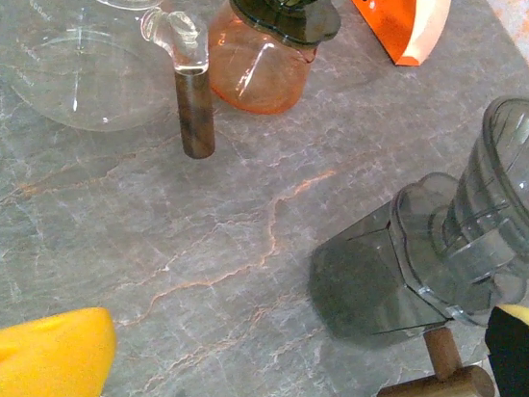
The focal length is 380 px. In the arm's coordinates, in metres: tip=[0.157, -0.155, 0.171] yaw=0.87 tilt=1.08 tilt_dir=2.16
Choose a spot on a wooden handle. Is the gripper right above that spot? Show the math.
Wooden handle: pixel (436, 391)
Going straight down, the gripper lands at: (172, 379)
Error right in the picture ~ 0.136 m
Error up in the picture ~ -0.006 m
Picture right, in the arm's axes = (cos(yaw), sin(yaw)) = (cos(0.87), sin(0.87)) = (0.645, 0.764)
Picture up, in the arm's axes = (-sin(yaw), cos(yaw)) = (-0.764, 0.645)
Move = error right * picture right + error up * picture up = 0.136 * (0.645, 0.764) + (-0.006) * (-0.764, 0.645) = (0.092, 0.100) m
New position = tip + move = (0.157, -0.155) + (0.092, 0.100) = (0.249, -0.055) m
Distance to move = sqrt(0.092**2 + 0.100**2) = 0.136 m
Lined up (within 0.02 m)? 0.136 >= 0.02, so no
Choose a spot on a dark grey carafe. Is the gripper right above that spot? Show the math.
Dark grey carafe: pixel (381, 277)
Going straight down, the gripper lands at: (172, 379)
Error right in the picture ~ 0.094 m
Error up in the picture ~ 0.050 m
Picture right, in the arm's axes = (cos(yaw), sin(yaw)) = (cos(0.87), sin(0.87)) = (0.645, 0.764)
Picture up, in the arm's axes = (-sin(yaw), cos(yaw)) = (-0.764, 0.645)
Move = error right * picture right + error up * picture up = 0.094 * (0.645, 0.764) + 0.050 * (-0.764, 0.645) = (0.022, 0.104) m
New position = tip + move = (0.157, -0.155) + (0.022, 0.104) = (0.179, -0.051) m
Distance to move = sqrt(0.022**2 + 0.104**2) = 0.106 m
Lined up (within 0.02 m)? 0.106 >= 0.02, so no
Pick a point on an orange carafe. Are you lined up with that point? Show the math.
Orange carafe: pixel (253, 63)
Going straight down, the gripper lands at: (172, 379)
Error right in the picture ~ 0.017 m
Error up in the picture ~ 0.229 m
Picture right, in the arm's axes = (cos(yaw), sin(yaw)) = (cos(0.87), sin(0.87)) = (0.645, 0.764)
Picture up, in the arm's axes = (-sin(yaw), cos(yaw)) = (-0.764, 0.645)
Move = error right * picture right + error up * picture up = 0.017 * (0.645, 0.764) + 0.229 * (-0.764, 0.645) = (-0.164, 0.161) m
New position = tip + move = (0.157, -0.155) + (-0.164, 0.161) = (-0.007, 0.006) m
Distance to move = sqrt((-0.164)**2 + 0.161**2) = 0.230 m
Lined up (within 0.02 m)? 0.230 >= 0.02, so no
